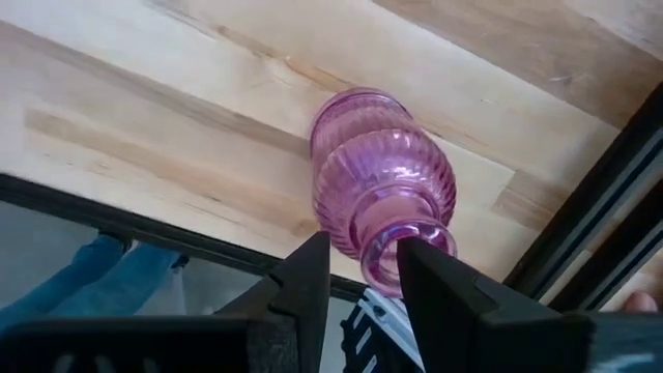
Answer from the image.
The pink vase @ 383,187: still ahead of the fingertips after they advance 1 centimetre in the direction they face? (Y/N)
Y

